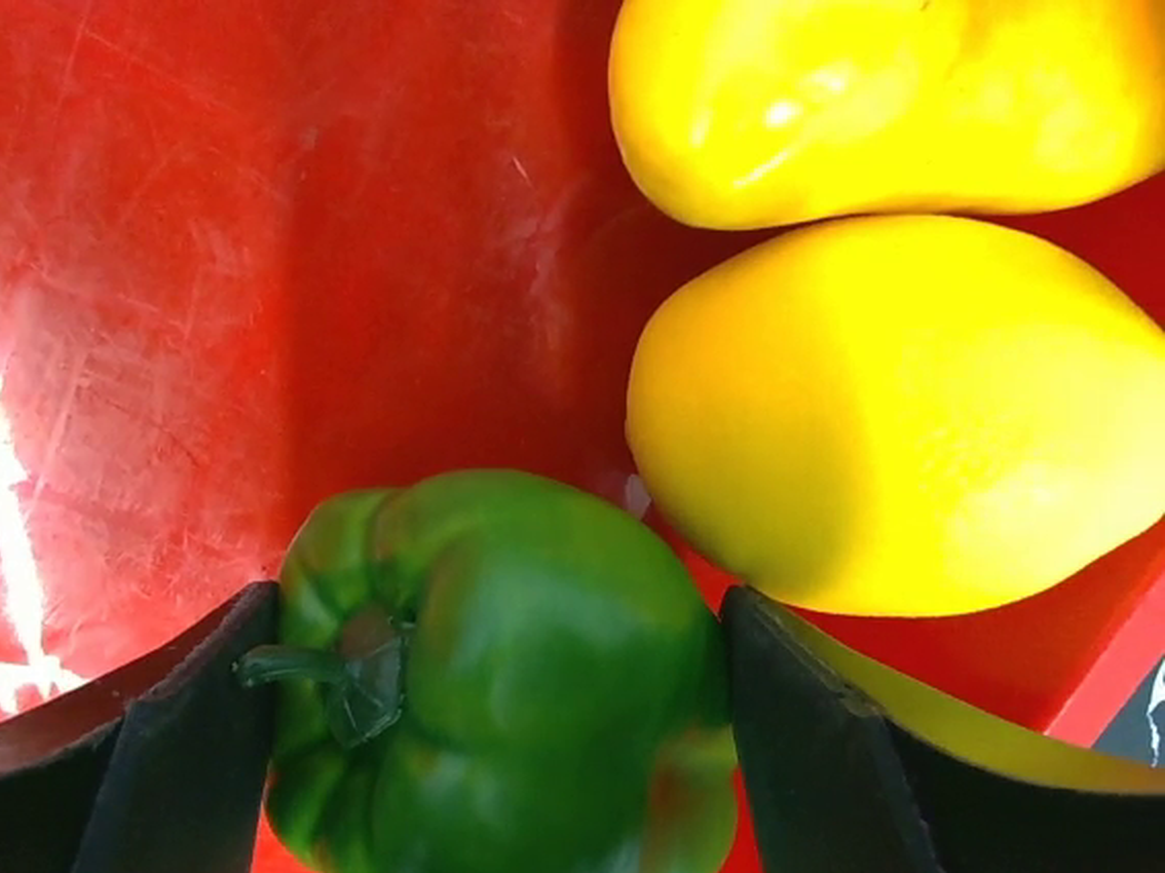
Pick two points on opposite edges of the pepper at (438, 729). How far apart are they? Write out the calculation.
Real span ≈ 7.3 cm
Edges: (273, 761), (727, 674)
Apparent span = √((727 - 273)² + (761 - 674)²) = 462 px
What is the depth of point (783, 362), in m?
0.12
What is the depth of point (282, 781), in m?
0.12
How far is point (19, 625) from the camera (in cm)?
16.1
